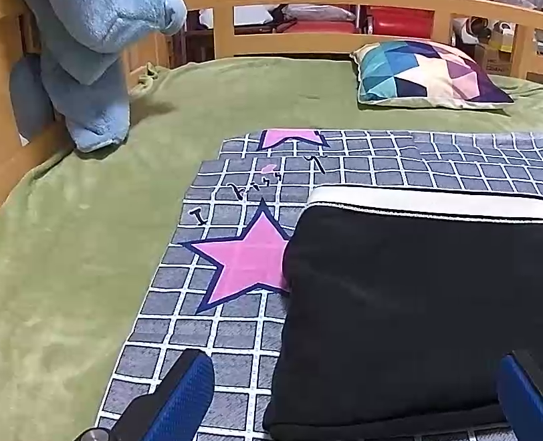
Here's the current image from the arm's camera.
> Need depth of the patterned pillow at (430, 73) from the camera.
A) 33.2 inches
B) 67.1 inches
A
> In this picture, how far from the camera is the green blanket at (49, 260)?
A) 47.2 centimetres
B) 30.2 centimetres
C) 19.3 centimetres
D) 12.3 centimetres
A
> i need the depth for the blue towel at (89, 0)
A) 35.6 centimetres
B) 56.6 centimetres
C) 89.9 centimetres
B
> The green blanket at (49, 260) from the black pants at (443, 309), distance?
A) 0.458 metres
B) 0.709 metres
A
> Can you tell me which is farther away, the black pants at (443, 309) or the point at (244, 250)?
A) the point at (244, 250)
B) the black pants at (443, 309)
A
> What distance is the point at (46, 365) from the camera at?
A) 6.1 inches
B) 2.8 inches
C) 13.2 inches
C
